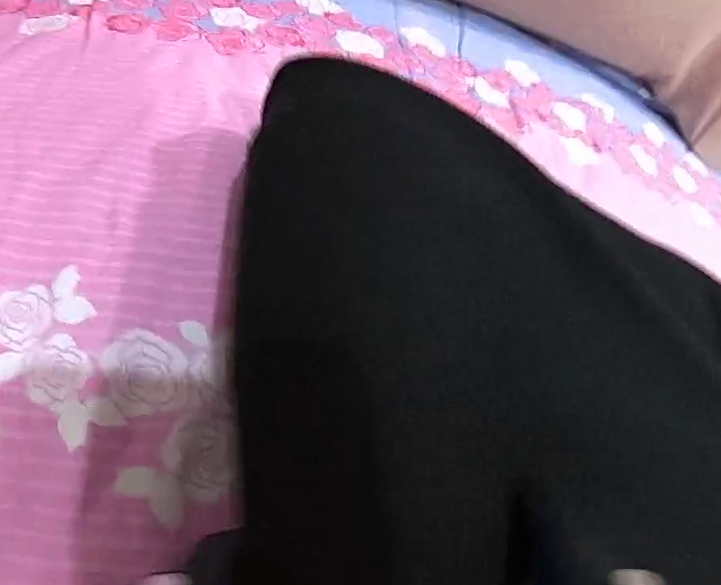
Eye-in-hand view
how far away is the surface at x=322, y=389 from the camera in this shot roughly 12.7 cm
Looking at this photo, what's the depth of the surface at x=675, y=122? roughly 55.7 cm
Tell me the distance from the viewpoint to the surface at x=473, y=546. roughly 11.0 cm
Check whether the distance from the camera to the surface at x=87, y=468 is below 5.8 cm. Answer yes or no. no
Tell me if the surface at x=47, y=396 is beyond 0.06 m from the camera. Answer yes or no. yes
